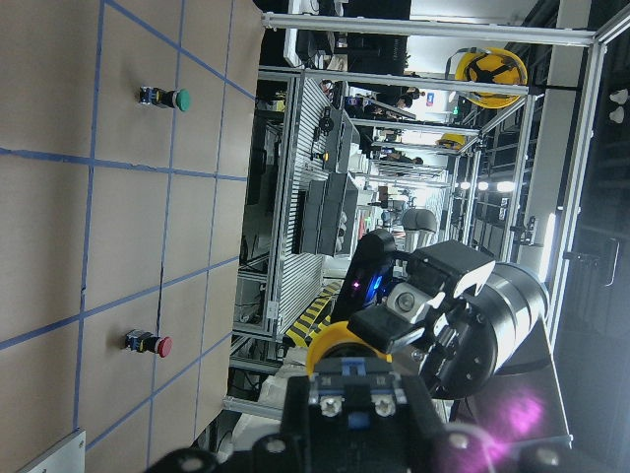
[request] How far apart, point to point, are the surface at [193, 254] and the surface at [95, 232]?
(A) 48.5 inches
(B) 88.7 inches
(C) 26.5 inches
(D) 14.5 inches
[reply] (D)
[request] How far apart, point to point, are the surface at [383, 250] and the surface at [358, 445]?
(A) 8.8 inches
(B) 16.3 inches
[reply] (A)
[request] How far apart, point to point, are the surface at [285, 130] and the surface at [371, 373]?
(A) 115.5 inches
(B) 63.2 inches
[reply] (B)
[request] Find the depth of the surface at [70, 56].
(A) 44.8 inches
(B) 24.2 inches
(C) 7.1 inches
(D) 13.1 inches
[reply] (B)
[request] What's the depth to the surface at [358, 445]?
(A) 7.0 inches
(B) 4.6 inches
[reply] (B)
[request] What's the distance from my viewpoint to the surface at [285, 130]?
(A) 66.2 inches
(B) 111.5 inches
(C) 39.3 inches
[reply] (A)
